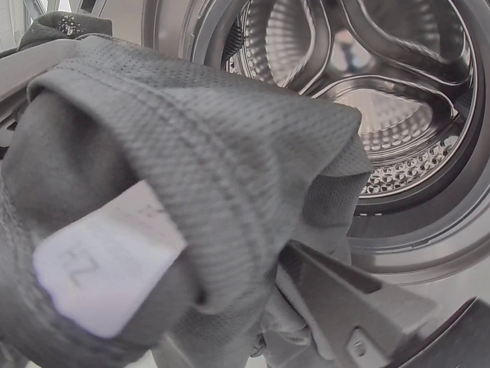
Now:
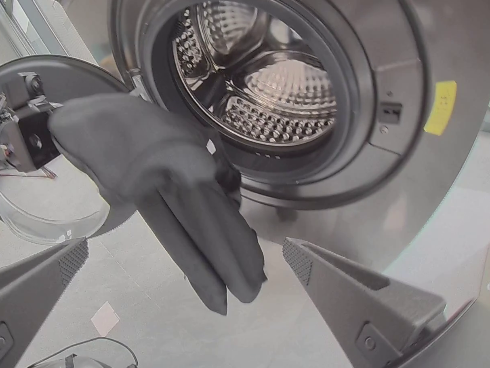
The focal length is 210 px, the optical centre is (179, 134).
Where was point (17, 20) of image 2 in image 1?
hidden
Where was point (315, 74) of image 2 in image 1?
[386, 105]
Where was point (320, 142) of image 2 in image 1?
[451, 171]
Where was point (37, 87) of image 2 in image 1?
moved
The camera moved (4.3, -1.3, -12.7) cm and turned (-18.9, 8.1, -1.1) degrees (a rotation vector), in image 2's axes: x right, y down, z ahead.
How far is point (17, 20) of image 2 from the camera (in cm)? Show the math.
Same point in image 1: hidden, so can't triangulate
Estimated depth ≈ 251.8 cm
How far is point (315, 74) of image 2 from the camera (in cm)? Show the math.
Same point in image 1: (386, 105)
Lens distortion: too large to triangulate
Estimated depth ≈ 44.3 cm
